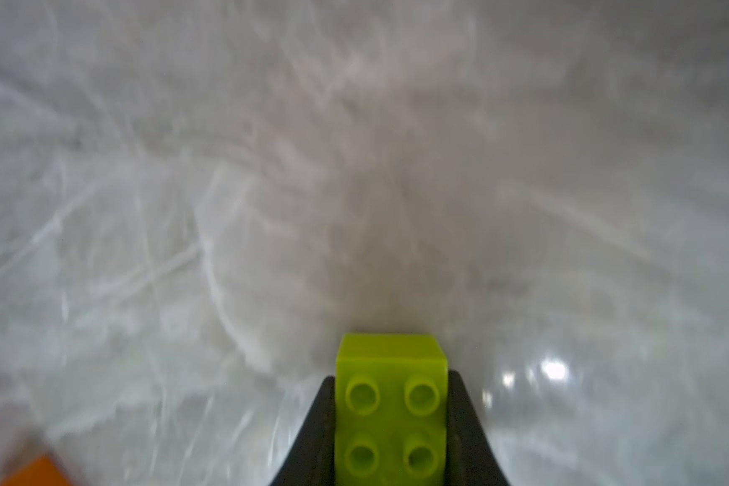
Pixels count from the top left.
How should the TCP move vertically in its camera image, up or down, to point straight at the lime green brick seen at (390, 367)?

up

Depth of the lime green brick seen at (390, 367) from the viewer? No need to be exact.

approximately 0.08 m

